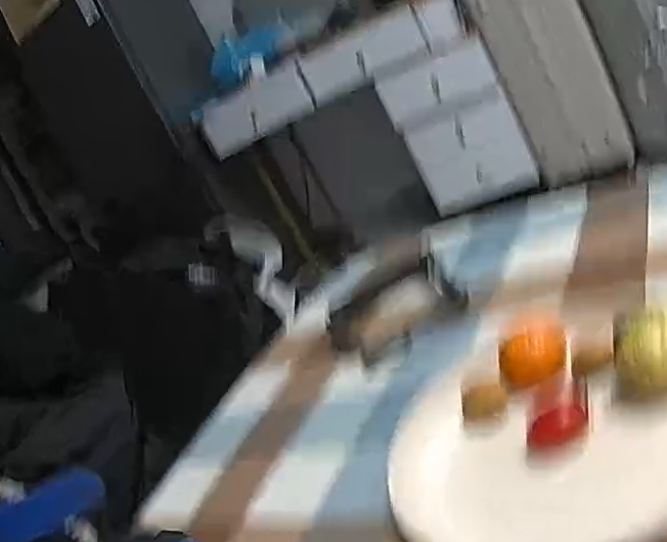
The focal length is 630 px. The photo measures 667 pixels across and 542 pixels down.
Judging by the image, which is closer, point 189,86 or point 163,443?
point 163,443

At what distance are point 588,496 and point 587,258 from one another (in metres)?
0.271

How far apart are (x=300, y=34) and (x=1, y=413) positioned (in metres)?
1.871

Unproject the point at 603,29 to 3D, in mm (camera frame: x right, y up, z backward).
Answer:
(863, 857, -1887)

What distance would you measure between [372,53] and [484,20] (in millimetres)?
393

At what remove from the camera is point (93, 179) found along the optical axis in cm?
257.6

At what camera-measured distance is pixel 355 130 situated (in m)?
2.677

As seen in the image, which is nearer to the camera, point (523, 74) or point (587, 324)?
point (587, 324)

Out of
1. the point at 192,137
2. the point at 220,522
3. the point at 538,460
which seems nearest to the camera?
the point at 538,460

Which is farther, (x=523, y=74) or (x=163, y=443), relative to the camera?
(x=523, y=74)

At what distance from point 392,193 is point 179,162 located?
960 mm

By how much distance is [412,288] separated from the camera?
631 mm

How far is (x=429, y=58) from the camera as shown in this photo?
81.07 inches

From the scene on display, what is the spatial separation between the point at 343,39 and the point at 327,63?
0.334ft

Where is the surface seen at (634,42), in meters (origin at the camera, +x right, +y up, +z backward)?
(0.972, 0.819, -1.866)

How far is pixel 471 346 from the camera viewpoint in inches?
18.63

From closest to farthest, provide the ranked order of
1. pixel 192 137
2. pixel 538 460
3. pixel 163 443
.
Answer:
1. pixel 538 460
2. pixel 163 443
3. pixel 192 137

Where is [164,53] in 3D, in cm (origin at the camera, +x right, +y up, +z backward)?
(-70.6, 88.2, -237.5)

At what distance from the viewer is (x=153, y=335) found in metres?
0.965

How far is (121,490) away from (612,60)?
1.963 metres

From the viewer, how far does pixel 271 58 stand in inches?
89.29

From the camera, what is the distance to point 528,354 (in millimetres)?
360

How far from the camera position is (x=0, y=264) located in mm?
897
